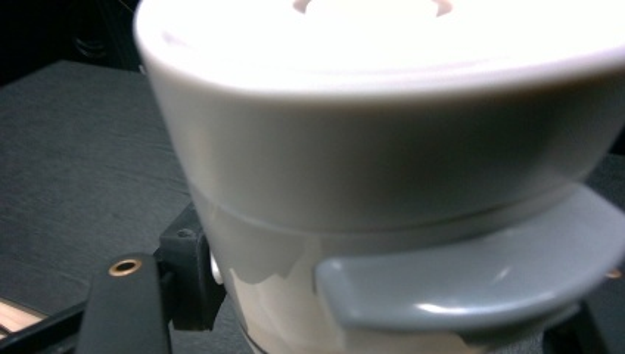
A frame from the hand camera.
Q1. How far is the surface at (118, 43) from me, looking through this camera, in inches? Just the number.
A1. 45.4

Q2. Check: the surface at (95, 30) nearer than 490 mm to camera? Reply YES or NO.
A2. NO

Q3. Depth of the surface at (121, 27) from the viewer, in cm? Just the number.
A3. 111.6

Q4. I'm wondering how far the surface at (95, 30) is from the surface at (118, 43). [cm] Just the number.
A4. 8.4

